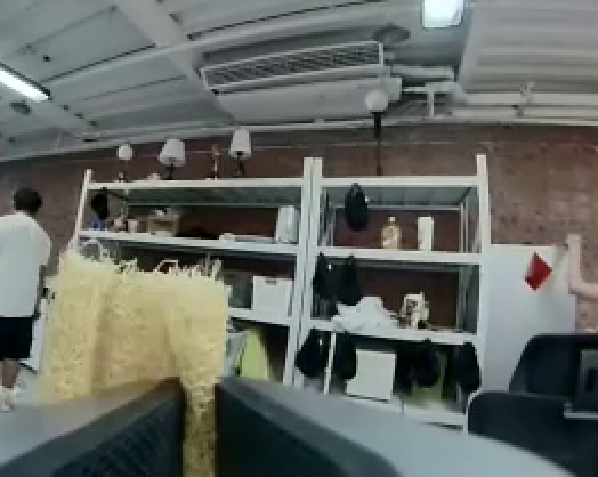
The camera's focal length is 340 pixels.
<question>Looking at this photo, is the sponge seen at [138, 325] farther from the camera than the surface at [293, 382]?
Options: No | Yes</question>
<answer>No</answer>
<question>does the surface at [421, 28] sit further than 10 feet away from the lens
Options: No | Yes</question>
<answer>No</answer>
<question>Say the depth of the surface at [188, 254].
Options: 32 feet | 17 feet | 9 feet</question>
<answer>9 feet</answer>
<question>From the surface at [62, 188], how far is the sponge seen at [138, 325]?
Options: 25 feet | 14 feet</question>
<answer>14 feet</answer>
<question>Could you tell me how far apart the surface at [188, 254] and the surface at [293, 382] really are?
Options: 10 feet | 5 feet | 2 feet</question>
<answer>5 feet</answer>
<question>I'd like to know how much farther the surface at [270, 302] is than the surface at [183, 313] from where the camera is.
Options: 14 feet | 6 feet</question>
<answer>6 feet</answer>
